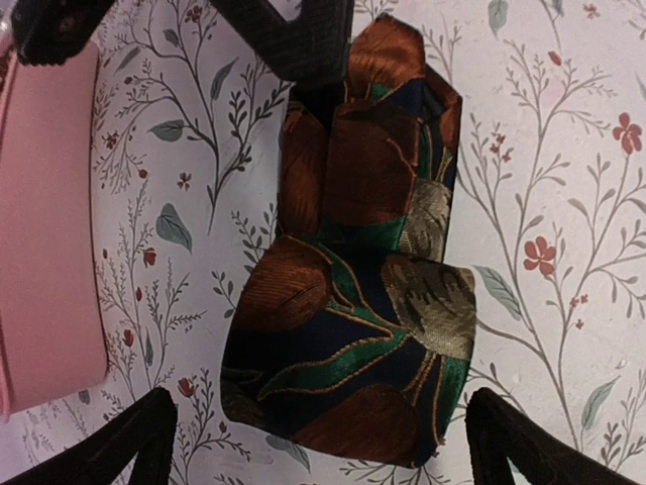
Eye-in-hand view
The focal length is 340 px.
Depth estimate for the spot at (280, 76), please. Roughly is fine. Write numbers in words. eight centimetres
Please tell me the depth of the spot at (80, 115) as seen from the camera. Roughly is fine. Write numbers in words. twenty centimetres
How far into the scene is the spot at (391, 14), counting from the camera? Roughly is fine. Write numbers in words. fifteen centimetres
So how far away from us is the spot at (157, 453) in this picture? Roughly is fine. Write numbers in words. eight centimetres
Could you estimate how far the spot at (357, 247) is from the camera? Roughly is fine. Write numbers in words. ten centimetres
Depth estimate for the spot at (65, 35), please. Roughly is fine. Write numbers in words. nine centimetres
Check whether the distance from the camera to the spot at (265, 428) exceeds 22 centimetres. Write 1 for yes and 0 for no. 0
